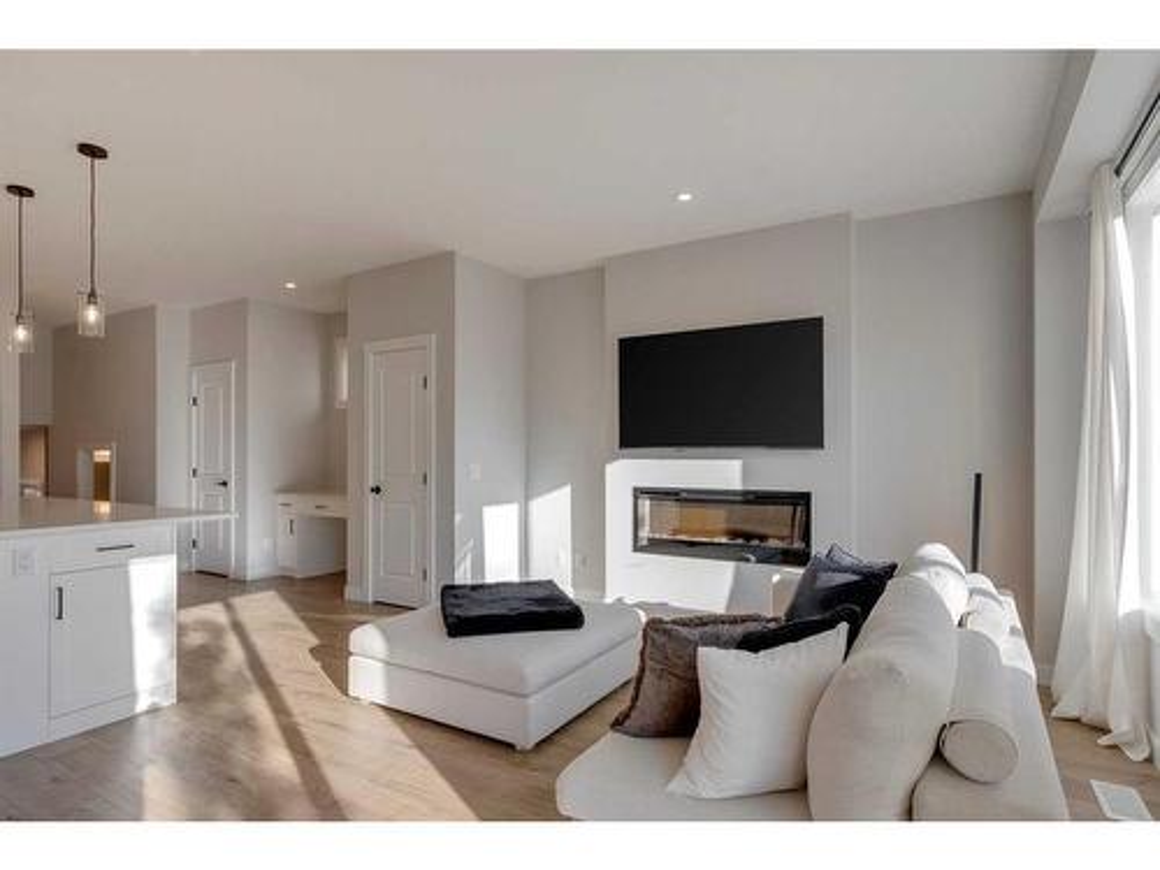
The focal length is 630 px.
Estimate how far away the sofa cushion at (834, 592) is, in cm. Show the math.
Edge pixels: (783, 618), (897, 566)
Actual size ≈ 46.3 cm
Size in pixels = √((897 - 783)² + (618 - 566)²) = 125 px
Distance from the camera = focal length × actual size / size in pixels = 630 × 46.3 / 125 = 233.4 cm
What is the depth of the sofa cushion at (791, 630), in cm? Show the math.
Edge pixels: (744, 634), (857, 636)
Actual size ≈ 29.4 cm
Size in pixels = √((857 - 744)² + (636 - 634)²) = 113 px
Distance from the camera = focal length × actual size / size in pixels = 630 × 29.4 / 113 = 163.9 cm
